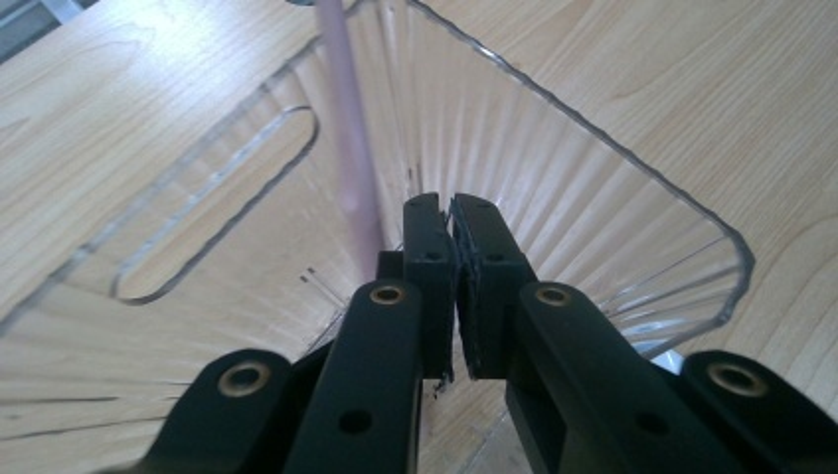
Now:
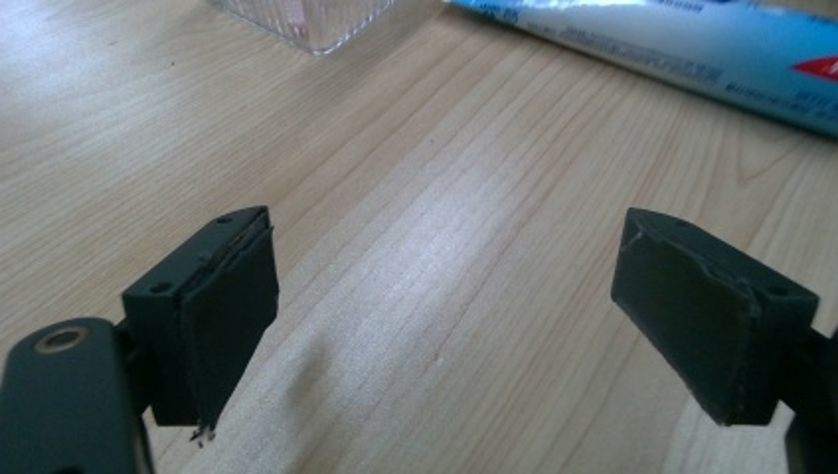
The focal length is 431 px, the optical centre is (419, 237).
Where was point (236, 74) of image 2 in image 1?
out of view
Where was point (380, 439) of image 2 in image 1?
out of view
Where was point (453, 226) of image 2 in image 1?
out of view
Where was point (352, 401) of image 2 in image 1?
out of view
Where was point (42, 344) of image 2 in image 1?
on the gripper
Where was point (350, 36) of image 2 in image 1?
out of view
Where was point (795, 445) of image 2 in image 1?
on the gripper
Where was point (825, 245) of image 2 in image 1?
out of view
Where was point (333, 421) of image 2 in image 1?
out of view
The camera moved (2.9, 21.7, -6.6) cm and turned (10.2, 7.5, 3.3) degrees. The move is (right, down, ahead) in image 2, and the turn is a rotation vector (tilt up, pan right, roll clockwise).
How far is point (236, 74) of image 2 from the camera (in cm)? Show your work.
Same point in image 1: out of view, so can't triangulate
Estimated depth ~ 18.5 cm
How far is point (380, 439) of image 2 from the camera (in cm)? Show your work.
Same point in image 1: out of view, so can't triangulate
Estimated depth ~ 11.6 cm
